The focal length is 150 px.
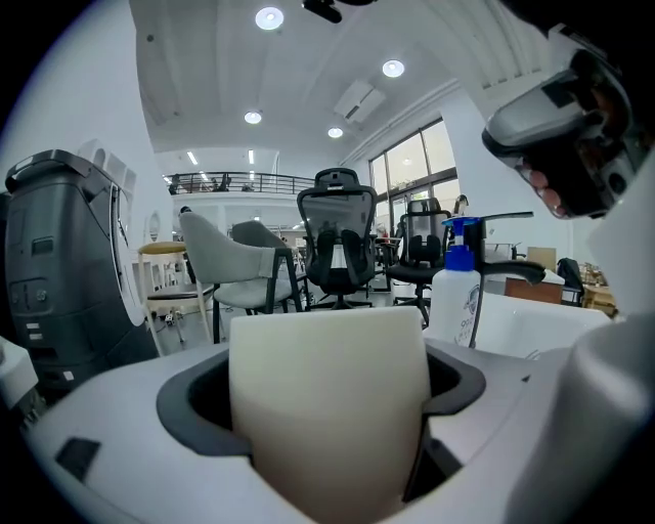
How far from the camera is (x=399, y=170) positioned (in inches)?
175.38

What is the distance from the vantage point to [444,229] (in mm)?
1262

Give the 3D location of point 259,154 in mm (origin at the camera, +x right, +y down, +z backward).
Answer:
(-2752, -4274, -4998)

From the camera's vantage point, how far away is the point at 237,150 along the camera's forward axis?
4.63 meters

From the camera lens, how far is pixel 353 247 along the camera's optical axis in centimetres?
103.8

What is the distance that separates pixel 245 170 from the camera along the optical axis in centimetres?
515.1

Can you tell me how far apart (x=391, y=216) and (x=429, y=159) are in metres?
2.17

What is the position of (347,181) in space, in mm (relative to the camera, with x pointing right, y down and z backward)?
(112, -521, -916)

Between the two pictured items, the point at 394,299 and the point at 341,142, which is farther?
the point at 341,142

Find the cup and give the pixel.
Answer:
(328, 400)

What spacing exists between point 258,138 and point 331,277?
6444 mm

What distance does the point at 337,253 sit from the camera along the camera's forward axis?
100.1 centimetres

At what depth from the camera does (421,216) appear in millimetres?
1427

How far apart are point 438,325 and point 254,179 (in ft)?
21.00

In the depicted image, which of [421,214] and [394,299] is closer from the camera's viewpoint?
[421,214]

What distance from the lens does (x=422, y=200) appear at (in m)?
1.43

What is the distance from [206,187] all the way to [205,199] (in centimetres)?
49.3

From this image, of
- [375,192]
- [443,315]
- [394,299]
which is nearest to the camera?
[443,315]
